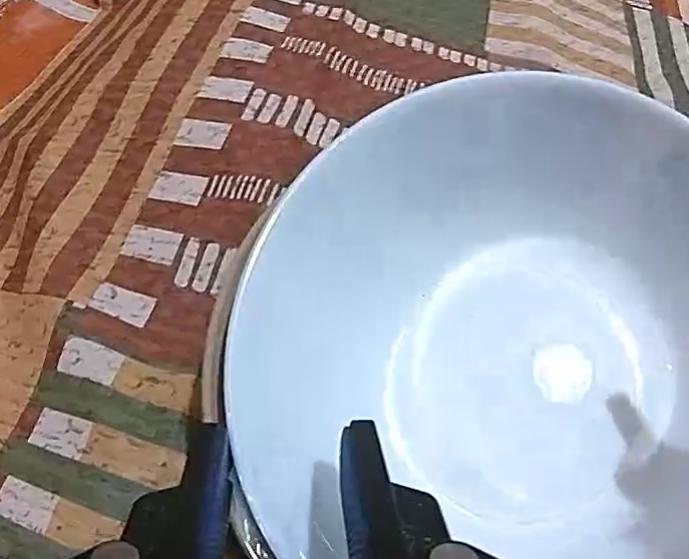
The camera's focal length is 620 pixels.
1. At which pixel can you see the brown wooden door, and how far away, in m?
I can't tell, because I don't see any brown wooden door.
